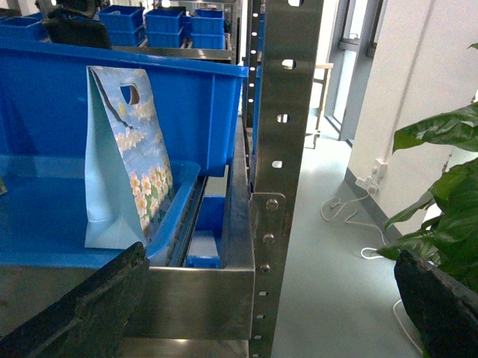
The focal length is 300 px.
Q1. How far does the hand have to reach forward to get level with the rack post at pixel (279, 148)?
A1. Approx. 20.4 cm.

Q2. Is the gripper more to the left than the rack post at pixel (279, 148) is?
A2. Yes.

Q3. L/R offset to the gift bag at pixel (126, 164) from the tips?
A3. Left 10.9 cm.

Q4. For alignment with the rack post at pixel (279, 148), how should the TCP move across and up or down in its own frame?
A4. Right 2.4 cm, down 4.8 cm.

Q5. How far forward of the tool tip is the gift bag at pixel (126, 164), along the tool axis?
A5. Approx. 14.6 cm.

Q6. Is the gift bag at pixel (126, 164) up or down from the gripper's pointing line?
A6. Down.

